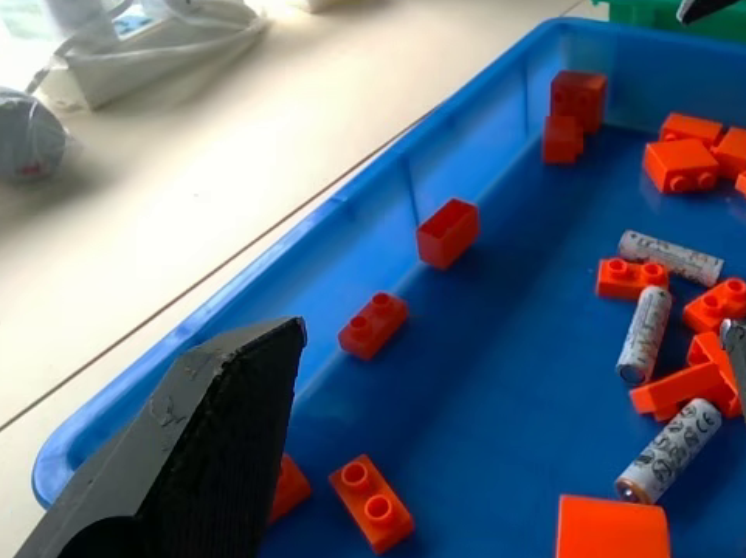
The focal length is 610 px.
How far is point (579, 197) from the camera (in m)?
0.33
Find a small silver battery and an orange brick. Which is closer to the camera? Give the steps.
Small silver battery: at (650, 320), depth ≈ 25.2 cm
Orange brick: at (382, 515), depth ≈ 20.0 cm
Comparison: 20.0 < 25.2
Answer: orange brick
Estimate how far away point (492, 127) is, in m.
0.34
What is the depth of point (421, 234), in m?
0.29
